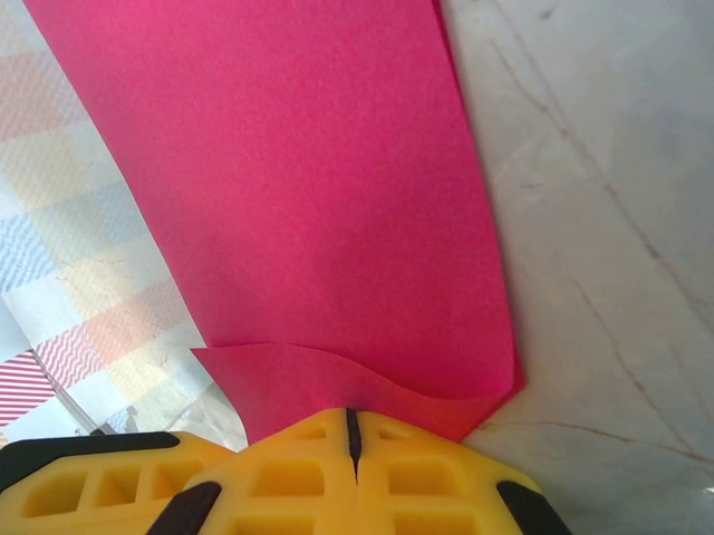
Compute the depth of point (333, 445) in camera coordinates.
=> I'd say 2.9 in.
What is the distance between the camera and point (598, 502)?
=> I'd say 2.4 in.
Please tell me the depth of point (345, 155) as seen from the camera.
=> Depth: 2.4 in.
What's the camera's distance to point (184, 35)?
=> Close to 2.8 in.
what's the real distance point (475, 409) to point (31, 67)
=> approx 5.7 in
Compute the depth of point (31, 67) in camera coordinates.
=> Somewhere near 4.8 in.
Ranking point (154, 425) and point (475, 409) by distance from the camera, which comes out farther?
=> Point (154, 425) is further.
